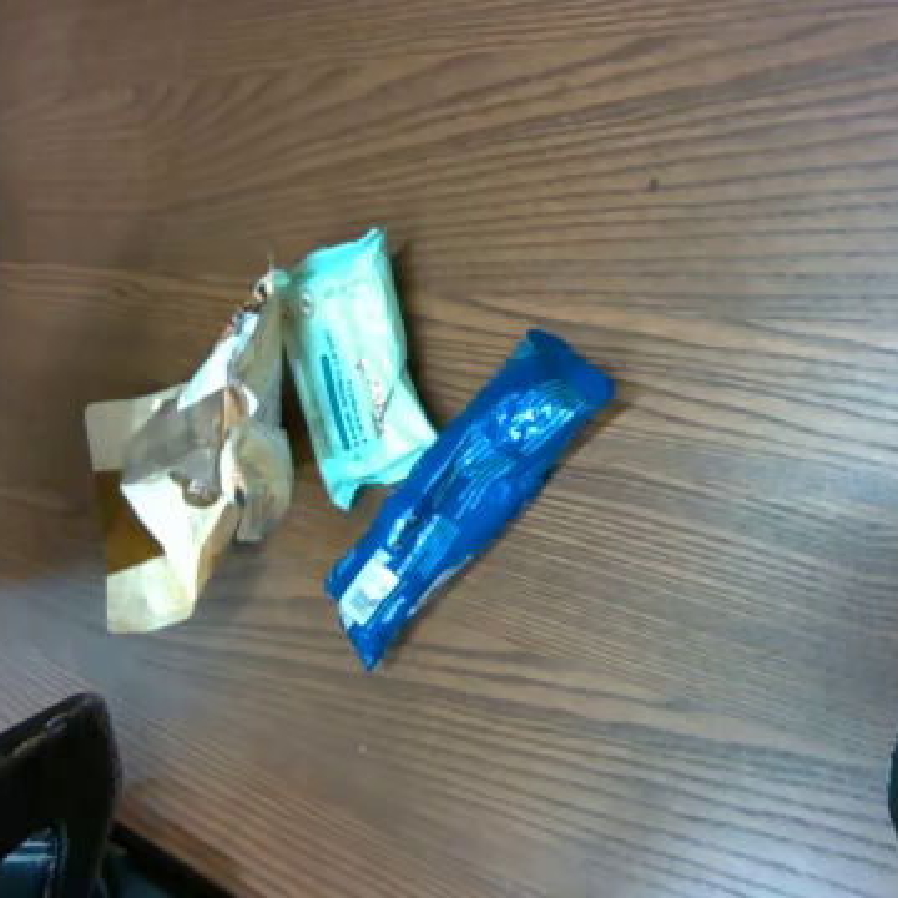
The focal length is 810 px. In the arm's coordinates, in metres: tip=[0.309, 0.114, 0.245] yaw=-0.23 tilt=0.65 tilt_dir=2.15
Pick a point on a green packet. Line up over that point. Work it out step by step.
Green packet: pixel (370, 427)
Where the gripper would land: (816, 538)
Offset right in the picture: about -0.206 m
Offset up in the picture: about 0.045 m
Picture right, in the arm's axes = (cos(yaw), sin(yaw)) = (cos(-0.23), sin(-0.23)) = (0.974, -0.228)
Picture up, in the arm's axes = (-sin(yaw), cos(yaw)) = (0.228, 0.974)
Move = offset right * picture right + offset up * picture up = -0.206 * (0.974, -0.228) + 0.045 * (0.228, 0.974) = (-0.190, 0.091) m
Target = tip + move = (0.309, 0.114) + (-0.190, 0.091) = (0.119, 0.205) m
Distance to move = sqrt((-0.190)^2 + 0.091^2) = 0.211 m
Already lined up (within 0.02 m)? 0.211 >= 0.02, so no
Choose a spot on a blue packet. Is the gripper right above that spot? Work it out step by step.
Blue packet: pixel (482, 472)
Where the gripper would land: (816, 538)
Offset right in the picture: about -0.132 m
Offset up in the picture: about 0.025 m
Picture right, in the arm's axes = (cos(yaw), sin(yaw)) = (cos(-0.23), sin(-0.23)) = (0.974, -0.228)
Picture up, in the arm's axes = (-sin(yaw), cos(yaw)) = (0.228, 0.974)
Move = offset right * picture right + offset up * picture up = -0.132 * (0.974, -0.228) + 0.025 * (0.228, 0.974) = (-0.123, 0.054) m
Target = tip + move = (0.309, 0.114) + (-0.123, 0.054) = (0.186, 0.168) m
Distance to move = sqrt((-0.123)^2 + 0.054^2) = 0.134 m
Lined up (within 0.02 m)? 0.134 >= 0.02, so no
